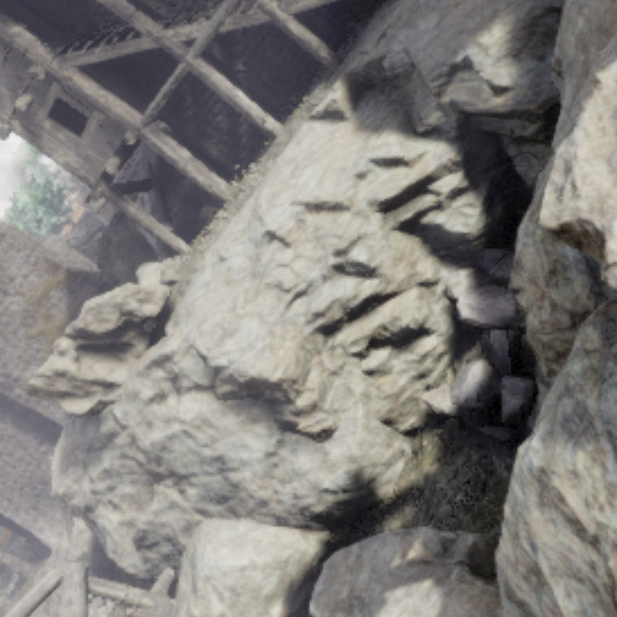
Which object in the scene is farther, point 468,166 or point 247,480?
point 247,480

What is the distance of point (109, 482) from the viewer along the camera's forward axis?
19.8m

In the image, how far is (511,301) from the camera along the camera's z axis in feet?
44.7

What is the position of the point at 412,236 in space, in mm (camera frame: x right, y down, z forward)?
(2297, -1620, 15758)

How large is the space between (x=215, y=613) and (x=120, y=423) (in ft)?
16.9

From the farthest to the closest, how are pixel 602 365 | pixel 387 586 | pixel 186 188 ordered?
pixel 186 188
pixel 387 586
pixel 602 365

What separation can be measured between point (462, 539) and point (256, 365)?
6911mm

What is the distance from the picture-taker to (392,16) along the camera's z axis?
16.1 meters

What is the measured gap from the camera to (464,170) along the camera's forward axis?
15063mm

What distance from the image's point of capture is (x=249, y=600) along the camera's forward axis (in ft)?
53.4

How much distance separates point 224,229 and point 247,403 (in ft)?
15.6

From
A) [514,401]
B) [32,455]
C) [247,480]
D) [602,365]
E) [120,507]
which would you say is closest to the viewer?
[602,365]

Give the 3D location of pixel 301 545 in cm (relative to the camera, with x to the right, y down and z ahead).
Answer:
(-13, 522, 1629)

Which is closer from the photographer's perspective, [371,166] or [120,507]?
[371,166]

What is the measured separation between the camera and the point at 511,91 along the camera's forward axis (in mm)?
13133

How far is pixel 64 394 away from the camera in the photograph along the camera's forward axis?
1855 centimetres

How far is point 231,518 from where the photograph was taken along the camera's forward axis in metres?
17.8

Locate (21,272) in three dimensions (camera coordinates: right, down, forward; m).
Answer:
(-12.07, -1.60, 30.86)

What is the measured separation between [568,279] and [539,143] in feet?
28.5

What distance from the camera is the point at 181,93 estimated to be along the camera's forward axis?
2101cm

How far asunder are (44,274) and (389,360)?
20320 millimetres

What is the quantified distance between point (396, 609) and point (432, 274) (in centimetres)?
782

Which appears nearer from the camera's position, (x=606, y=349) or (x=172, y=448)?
(x=606, y=349)
